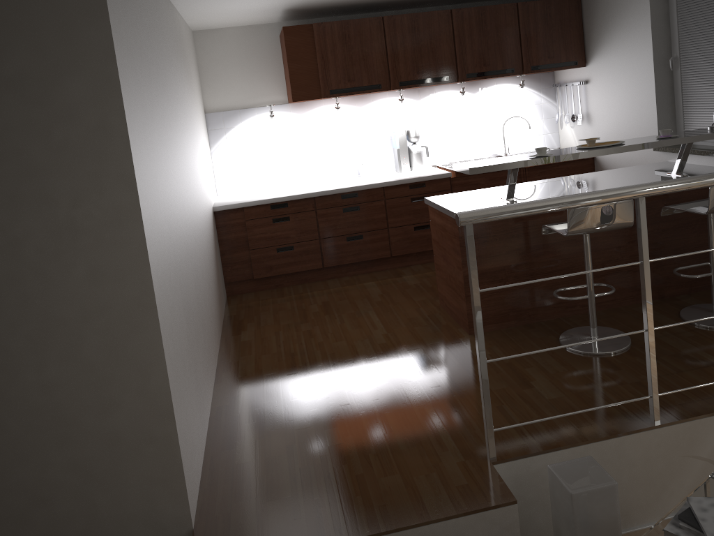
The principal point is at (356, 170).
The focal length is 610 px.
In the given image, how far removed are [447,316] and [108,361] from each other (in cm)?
251

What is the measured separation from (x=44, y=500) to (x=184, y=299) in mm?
950

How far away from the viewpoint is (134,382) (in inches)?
88.2

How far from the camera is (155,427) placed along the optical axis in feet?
7.44

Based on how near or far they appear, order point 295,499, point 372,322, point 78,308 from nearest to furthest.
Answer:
1. point 78,308
2. point 295,499
3. point 372,322

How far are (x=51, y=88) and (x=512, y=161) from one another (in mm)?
2488

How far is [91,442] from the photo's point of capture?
2235 mm

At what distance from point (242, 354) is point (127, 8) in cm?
239

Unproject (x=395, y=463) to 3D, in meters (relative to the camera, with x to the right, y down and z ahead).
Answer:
(0.16, 1.24, 2.59)

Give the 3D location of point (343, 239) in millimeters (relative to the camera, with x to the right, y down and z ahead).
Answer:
(-120, 604, 5367)

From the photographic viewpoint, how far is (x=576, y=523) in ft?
7.36

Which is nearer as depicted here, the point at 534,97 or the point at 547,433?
the point at 547,433

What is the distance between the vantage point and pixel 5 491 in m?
2.20

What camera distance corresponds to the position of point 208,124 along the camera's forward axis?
570 cm

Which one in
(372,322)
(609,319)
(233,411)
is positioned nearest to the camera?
(233,411)

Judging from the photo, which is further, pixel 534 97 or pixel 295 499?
pixel 534 97

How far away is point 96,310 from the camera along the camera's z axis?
86.4 inches

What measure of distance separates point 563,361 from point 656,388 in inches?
28.2

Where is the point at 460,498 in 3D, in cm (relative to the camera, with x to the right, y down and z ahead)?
(39, 124, 232)

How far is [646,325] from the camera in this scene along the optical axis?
260 centimetres

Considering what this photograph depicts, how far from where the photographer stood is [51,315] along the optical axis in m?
2.17

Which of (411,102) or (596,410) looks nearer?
(596,410)

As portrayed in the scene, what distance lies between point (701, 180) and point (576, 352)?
1.31 meters
